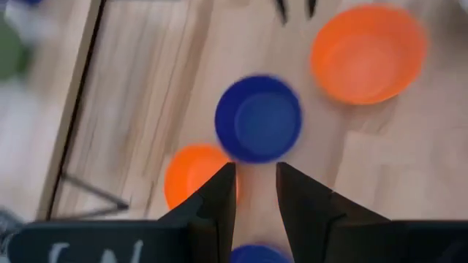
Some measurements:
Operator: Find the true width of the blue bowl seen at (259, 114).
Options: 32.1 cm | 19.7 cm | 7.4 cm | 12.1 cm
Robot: 12.1 cm
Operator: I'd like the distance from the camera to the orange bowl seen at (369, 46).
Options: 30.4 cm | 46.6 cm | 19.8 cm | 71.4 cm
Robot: 30.4 cm
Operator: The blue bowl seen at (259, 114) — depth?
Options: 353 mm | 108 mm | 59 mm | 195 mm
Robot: 353 mm
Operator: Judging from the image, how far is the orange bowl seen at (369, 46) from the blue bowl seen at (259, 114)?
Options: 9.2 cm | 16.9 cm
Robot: 16.9 cm
